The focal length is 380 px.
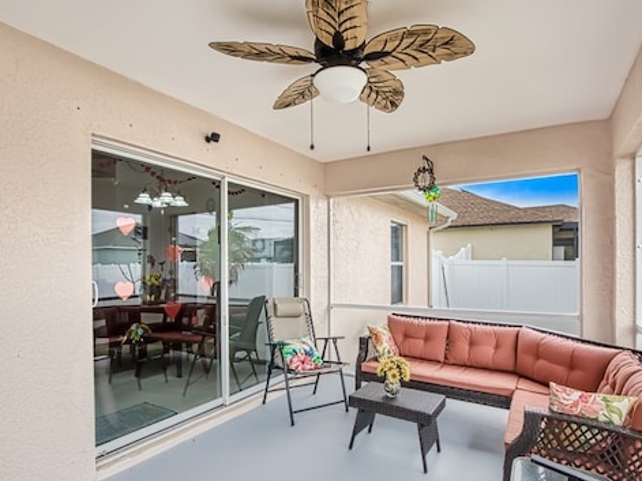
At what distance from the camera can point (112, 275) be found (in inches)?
111

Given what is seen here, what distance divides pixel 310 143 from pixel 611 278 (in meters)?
3.28

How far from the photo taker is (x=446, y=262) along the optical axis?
223 inches

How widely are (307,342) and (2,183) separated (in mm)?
2806

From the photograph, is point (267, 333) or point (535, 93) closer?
point (535, 93)

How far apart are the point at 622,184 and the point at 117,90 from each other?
4143mm

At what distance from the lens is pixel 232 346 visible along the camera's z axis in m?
3.79

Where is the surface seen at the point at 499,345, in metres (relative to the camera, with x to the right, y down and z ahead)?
(1.68, 0.99, 3.45)

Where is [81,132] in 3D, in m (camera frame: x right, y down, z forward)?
(-1.55, -0.69, 2.50)

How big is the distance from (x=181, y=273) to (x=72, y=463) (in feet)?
5.13

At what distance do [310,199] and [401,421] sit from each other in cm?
280

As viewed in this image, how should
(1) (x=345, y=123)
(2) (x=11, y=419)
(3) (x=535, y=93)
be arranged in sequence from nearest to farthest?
(2) (x=11, y=419), (3) (x=535, y=93), (1) (x=345, y=123)

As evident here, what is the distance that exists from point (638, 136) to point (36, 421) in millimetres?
4450

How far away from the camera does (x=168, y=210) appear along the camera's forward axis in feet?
10.8

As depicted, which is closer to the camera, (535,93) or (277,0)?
(277,0)

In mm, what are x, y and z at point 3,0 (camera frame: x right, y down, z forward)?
(-1625, -1224, 2015)

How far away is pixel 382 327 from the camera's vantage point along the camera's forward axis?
3.94 m

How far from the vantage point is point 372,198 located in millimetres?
6089

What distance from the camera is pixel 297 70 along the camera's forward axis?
270 centimetres

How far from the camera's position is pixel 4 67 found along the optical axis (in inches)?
85.8

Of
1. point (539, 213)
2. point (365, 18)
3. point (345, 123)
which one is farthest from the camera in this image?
point (539, 213)

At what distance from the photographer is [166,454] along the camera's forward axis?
278 centimetres
